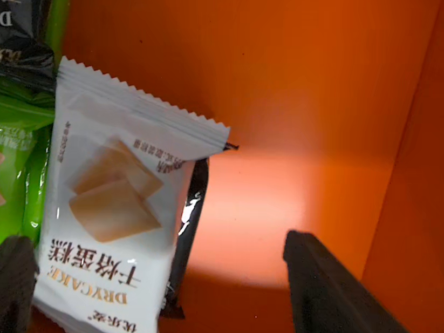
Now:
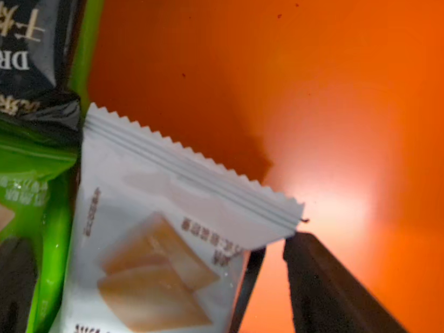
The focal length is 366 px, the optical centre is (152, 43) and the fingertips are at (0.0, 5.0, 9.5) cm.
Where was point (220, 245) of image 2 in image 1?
[163, 157]
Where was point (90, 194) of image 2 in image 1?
[62, 127]
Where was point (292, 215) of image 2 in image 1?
[220, 136]
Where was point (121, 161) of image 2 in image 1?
[86, 101]
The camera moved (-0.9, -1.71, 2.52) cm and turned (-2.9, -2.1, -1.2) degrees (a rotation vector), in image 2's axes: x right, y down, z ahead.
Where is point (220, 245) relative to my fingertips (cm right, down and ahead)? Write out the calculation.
Match in image 1: (163, 157)
Lens distortion: small
With the camera's turn undone = (163, 157) rotated by (2.9, 2.1, 1.2) degrees = (174, 137)
Disparity in y = 137 - 245 = -108 px
Pixels from centre = 137 - 43 = 94 px
Depth = (focal length * move down - pixels from centre * move ahead) / disparity = (366 * (-1.71) - 94 * 2.52) / (-108) = (-625.86 - 236.88) / (-108) = -862.74 / (-108) = 8.0 cm
Right of the camera ≈ 1.5 cm
Down from the camera ≈ 4.1 cm
From the fingertips = (right, down, depth) - fingertips = (1.5, 4.1, 8.0) - (0.0, 5.0, 9.5) = (1.5, -0.9, -1.5) cm
Would closing now pinch that exact spot? maybe
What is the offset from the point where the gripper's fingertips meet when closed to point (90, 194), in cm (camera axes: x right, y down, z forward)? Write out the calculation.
Match in image 1: (62, 127)
Lens distortion: small
With the camera's turn undone = (62, 127) rotated by (2.9, 2.1, 1.2) degrees = (75, 105)
Disparity in y = 105 - 194 = -89 px
Pixels from centre = 105 - 43 = 62 px
Depth = (focal length * move down - pixels from centre * move ahead) / disparity = (366 * (-1.71) - 62 * 2.52) / (-89) = (-625.86 - 156.24) / (-89) = -782.1 / (-89) = 8.8 cm
Right of the camera ≈ -1.5 cm
Down from the camera ≈ 3.4 cm
From the fingertips = (right, down, depth) - fingertips = (-1.5, 3.4, 8.8) - (0.0, 5.0, 9.5) = (-1.5, -1.6, -0.7) cm
Would closing now pinch that exact spot? no
